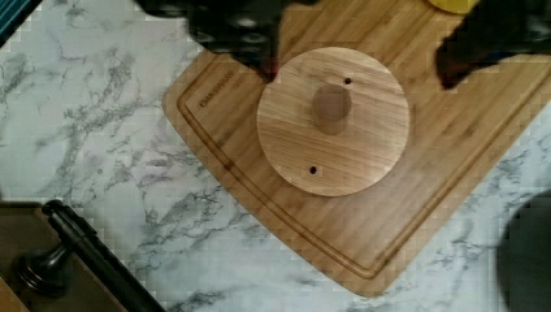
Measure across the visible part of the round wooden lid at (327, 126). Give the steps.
True span ~ 14.0 cm
Opposite edges: (280, 174), (386, 68)
Apparent span = sqrt((386 - 280)**2 + (174 - 68)**2) = 150 px
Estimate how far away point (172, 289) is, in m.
0.418
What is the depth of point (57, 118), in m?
0.462
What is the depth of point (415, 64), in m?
0.400
